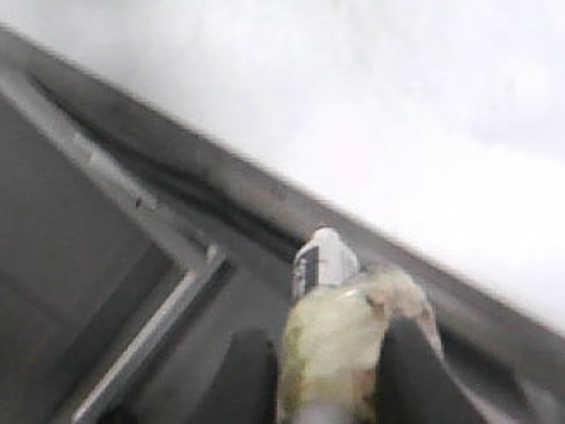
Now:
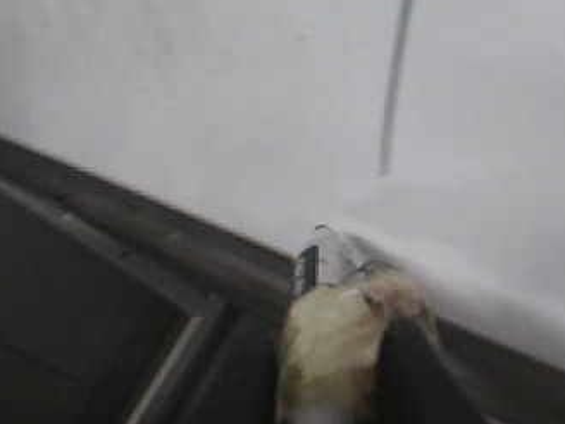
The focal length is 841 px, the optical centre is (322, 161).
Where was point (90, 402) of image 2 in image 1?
[76, 343]
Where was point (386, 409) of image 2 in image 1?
on the gripper
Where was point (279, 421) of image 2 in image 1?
on the gripper
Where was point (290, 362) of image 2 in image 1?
on the gripper
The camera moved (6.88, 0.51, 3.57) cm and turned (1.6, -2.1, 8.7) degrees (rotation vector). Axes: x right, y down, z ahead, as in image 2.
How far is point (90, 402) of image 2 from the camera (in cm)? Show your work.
Same point in image 1: (76, 343)
Lens distortion: small
Without the rotation = (76, 343) rotated by (-1.6, 2.1, -8.7) degrees = (139, 399)
Shift in x = 139 − 90 = 49 px
Pixels from centre = 139 − 322 = -183 px
Depth = (focal length × move right − pixels from centre × move ahead) ÷ shift = (841 × 6.88 − (-183) × 3.57) ÷ 49 = (5786.08 − (-653.31)) ÷ 49 = 6439.39 ÷ 49 = 131.4 cm
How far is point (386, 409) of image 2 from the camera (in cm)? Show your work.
Same point in image 1: it moves with the camera, so can't triangulate
Depth by eye ≈ 9.2 cm
